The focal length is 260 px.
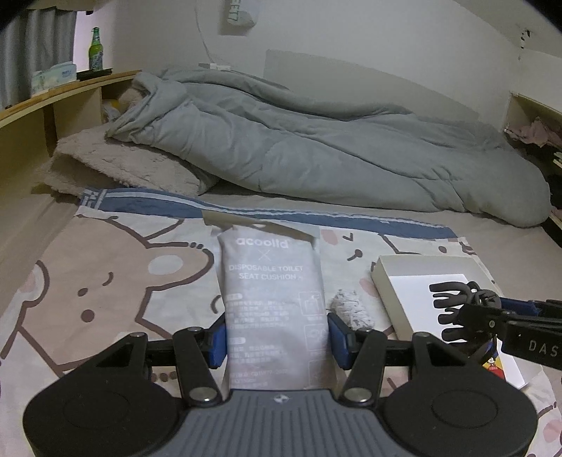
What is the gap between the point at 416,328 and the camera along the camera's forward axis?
0.399 meters

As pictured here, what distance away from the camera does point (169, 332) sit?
0.347 metres

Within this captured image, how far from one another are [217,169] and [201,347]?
1.942 feet

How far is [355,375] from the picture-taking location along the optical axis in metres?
0.071

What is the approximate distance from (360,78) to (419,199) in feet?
2.180

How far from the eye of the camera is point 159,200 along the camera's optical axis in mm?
534

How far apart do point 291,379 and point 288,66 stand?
3.896 feet

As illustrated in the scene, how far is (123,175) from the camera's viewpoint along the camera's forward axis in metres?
0.507

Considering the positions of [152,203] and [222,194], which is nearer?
[152,203]

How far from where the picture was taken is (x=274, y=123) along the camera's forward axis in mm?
719

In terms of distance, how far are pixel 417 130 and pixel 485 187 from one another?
14.09 inches

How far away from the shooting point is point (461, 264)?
1.655ft

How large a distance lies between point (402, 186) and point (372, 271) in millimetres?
379

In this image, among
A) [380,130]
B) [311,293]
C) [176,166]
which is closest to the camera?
[311,293]

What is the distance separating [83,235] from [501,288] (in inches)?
39.48

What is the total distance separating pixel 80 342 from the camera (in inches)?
11.18

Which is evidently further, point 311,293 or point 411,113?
point 411,113

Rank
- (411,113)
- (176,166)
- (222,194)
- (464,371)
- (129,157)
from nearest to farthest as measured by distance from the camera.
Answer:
(464,371), (129,157), (176,166), (222,194), (411,113)

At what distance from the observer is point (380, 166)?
0.703 metres

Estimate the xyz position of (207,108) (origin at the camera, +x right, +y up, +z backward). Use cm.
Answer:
(-20.4, 41.3, -62.8)

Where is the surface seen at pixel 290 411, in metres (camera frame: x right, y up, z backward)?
(0.002, -0.037, -0.056)

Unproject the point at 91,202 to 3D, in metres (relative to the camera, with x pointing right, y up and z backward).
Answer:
(-0.455, 0.131, -0.504)

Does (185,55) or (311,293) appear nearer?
(311,293)
